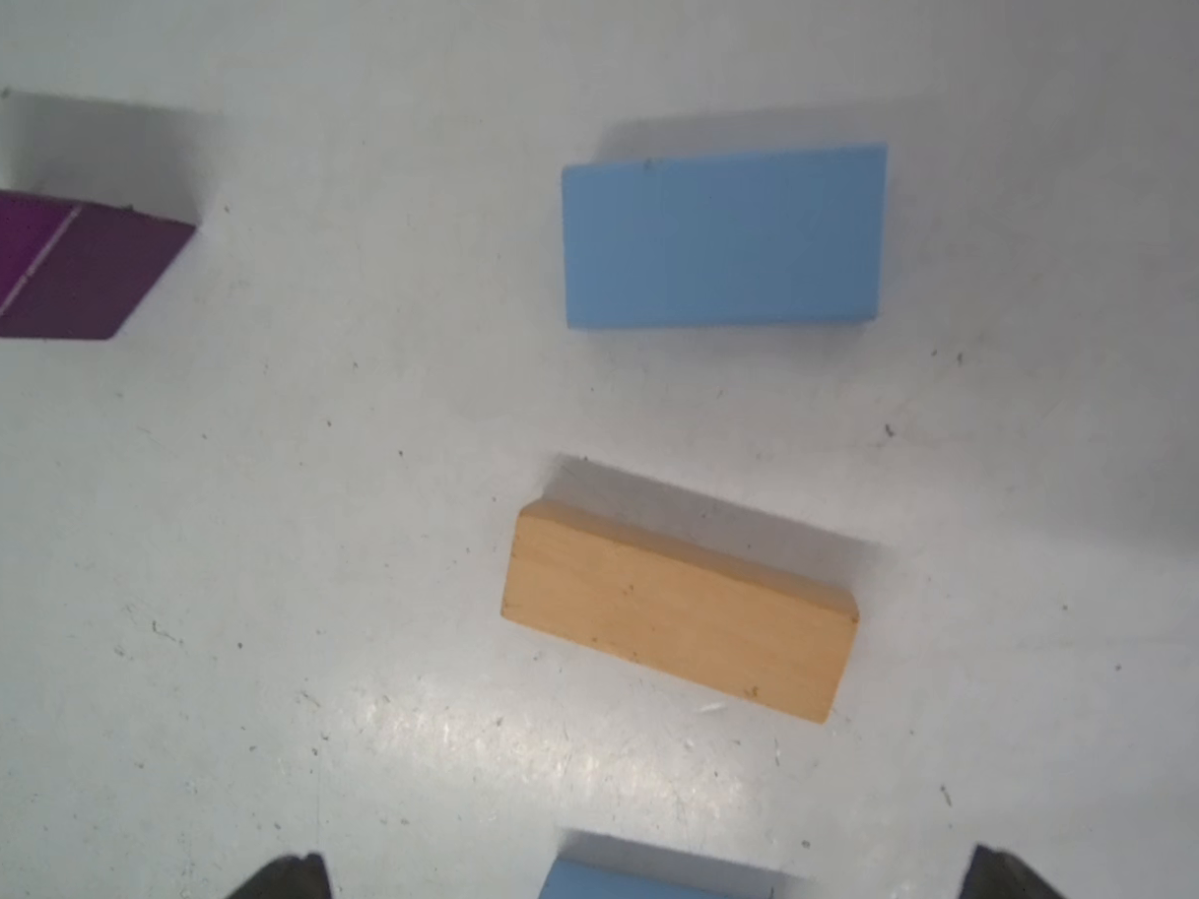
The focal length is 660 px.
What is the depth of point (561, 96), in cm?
14.1
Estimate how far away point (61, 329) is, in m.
0.16
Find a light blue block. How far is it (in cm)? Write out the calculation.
Pixel: (713, 239)
Opposite edges: (564, 242), (882, 233)
Size in the image = sqrt((882 - 564)**2 + (242 - 233)**2) = 318 px
True size ~ 6.1 cm
Depth = focal length * true size / size in the image = 660 * 6.1 / 318 = 12.7 cm
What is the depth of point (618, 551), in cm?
14.5
